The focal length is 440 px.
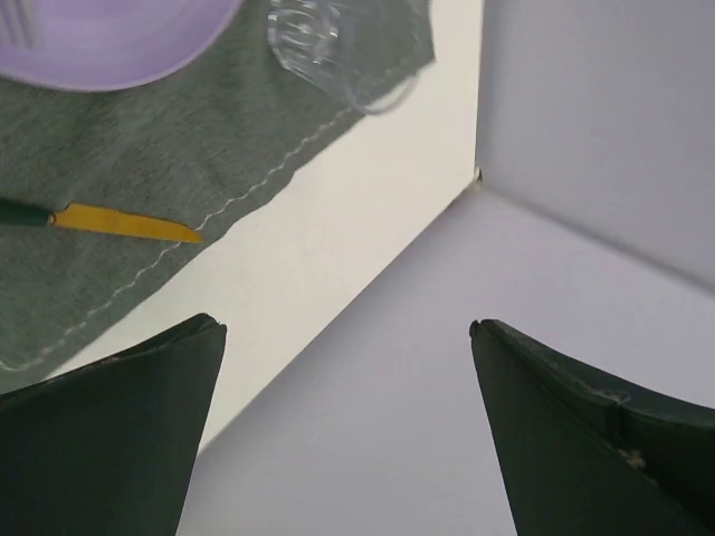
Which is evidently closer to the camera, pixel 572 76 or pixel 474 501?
pixel 474 501

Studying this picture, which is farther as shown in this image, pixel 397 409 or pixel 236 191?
pixel 397 409

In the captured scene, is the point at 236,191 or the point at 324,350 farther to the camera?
the point at 324,350

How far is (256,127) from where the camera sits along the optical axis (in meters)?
0.352

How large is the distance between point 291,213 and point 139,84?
0.657 feet

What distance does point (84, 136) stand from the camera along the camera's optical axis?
0.858 ft

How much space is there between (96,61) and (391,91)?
11.28 inches

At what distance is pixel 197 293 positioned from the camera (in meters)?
0.393

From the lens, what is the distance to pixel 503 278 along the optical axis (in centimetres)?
62.1

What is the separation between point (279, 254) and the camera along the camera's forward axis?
1.473 feet

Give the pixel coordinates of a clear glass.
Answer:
(335, 45)

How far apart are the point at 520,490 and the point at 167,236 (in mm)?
308

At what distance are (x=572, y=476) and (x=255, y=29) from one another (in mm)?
328

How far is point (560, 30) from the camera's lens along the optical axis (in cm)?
49.5

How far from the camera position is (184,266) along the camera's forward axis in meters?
0.369

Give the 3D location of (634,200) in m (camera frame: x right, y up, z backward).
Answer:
(0.371, 0.085, -0.577)

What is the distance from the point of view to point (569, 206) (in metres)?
0.653

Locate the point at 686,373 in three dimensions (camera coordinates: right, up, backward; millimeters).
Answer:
(380, -125, -497)
